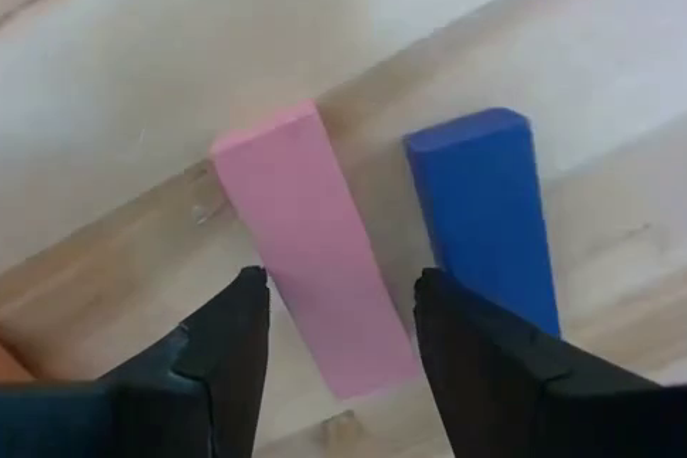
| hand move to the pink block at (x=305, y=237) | left by 0.9 cm, up by 1.2 cm, forward by 0.1 cm |
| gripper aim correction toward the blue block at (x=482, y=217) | right by 3.0 cm, up by 1.8 cm |
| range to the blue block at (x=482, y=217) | 10.2 cm |
